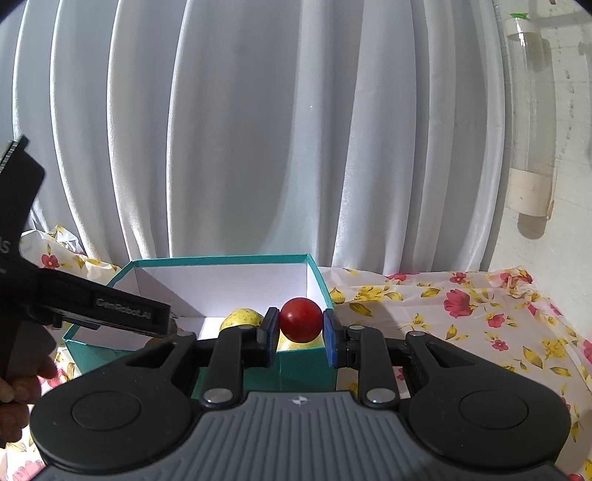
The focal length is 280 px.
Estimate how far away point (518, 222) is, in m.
0.470
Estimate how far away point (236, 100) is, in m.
0.434
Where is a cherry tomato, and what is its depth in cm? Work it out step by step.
Location: (300, 316)
Edge pixels: (300, 297), (300, 343)
Apparent size = 343 - 297 = 46 px
Physical size ~ 2.3 cm
Distance = focal length * physical size / apparent size = 280 * 2.3 / 46 = 14.0 cm
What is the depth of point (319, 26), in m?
0.382
